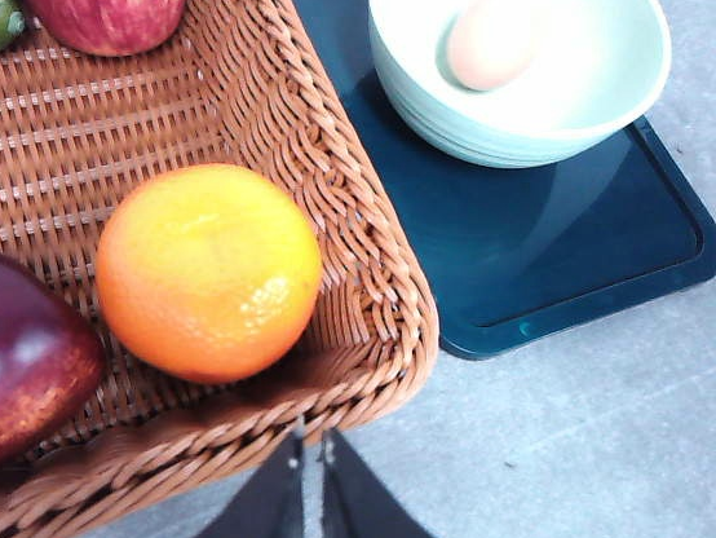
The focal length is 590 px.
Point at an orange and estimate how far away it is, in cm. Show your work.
Pixel: (208, 264)
Endpoints: (109, 221), (307, 320)
Size in the image = √((307 − 109)² + (320 − 221)²) = 221 px
True size ≈ 7.3 cm
Distance = focal length × true size ÷ size in the image = 590 × 7.3 ÷ 221 = 19.5 cm
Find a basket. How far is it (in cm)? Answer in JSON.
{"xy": [16, 148], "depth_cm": 25.3}
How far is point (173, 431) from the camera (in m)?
0.184
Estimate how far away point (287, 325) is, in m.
0.190
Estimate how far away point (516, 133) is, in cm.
23.7
